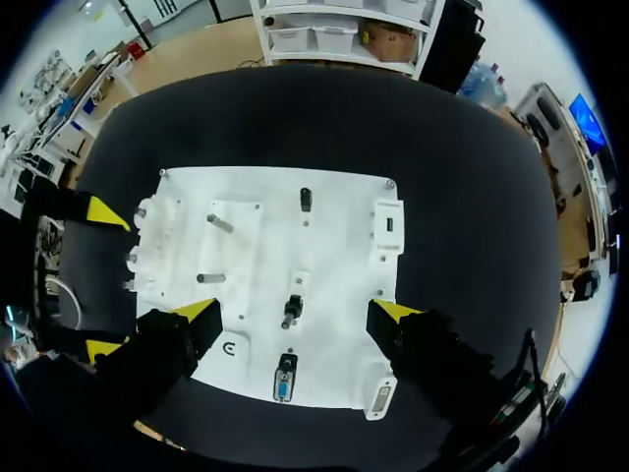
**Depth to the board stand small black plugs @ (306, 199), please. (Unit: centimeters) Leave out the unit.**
16.8

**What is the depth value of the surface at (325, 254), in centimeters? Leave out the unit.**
19.5

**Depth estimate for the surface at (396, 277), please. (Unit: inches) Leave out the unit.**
7.3

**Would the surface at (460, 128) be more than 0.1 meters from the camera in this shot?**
Yes.

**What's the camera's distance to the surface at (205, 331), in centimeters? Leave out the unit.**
8.5

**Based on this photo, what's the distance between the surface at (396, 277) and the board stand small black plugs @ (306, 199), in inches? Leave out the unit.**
4.5

